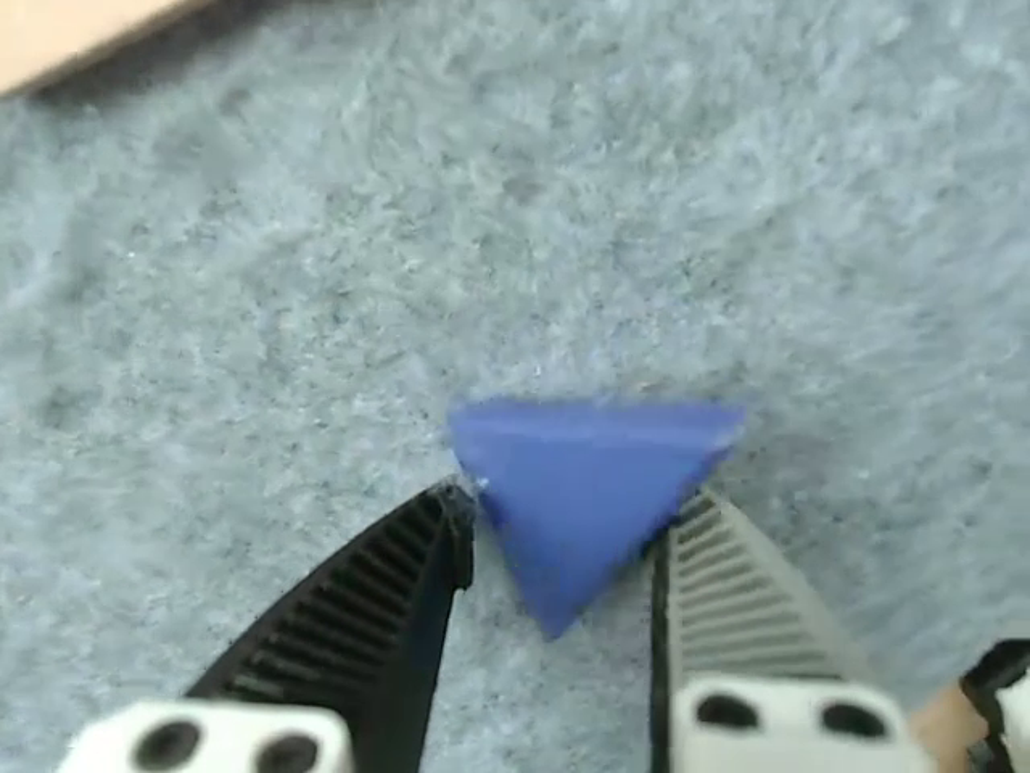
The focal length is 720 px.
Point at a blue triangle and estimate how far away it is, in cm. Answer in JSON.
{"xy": [583, 485], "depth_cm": 10.6}
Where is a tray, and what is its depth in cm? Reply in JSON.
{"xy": [73, 36], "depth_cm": 8.3}
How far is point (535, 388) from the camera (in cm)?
11.4
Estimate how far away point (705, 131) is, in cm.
9.7
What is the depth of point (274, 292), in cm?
10.6
